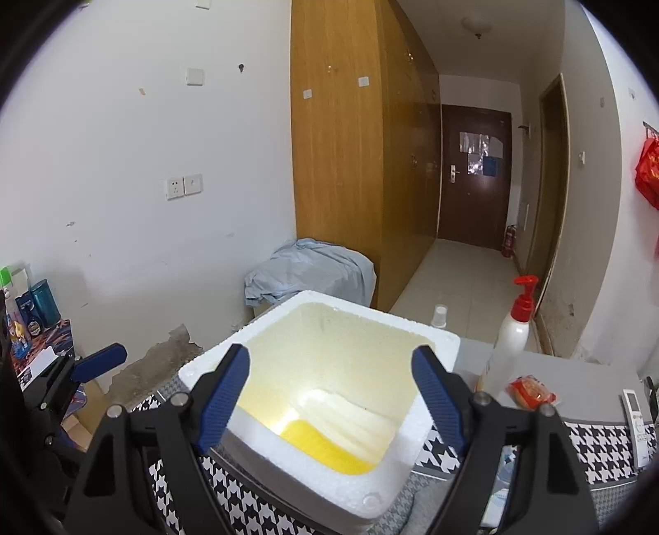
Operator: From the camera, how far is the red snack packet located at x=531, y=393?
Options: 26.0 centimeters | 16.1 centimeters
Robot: 26.0 centimeters
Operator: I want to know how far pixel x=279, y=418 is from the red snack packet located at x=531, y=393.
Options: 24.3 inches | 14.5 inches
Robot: 14.5 inches
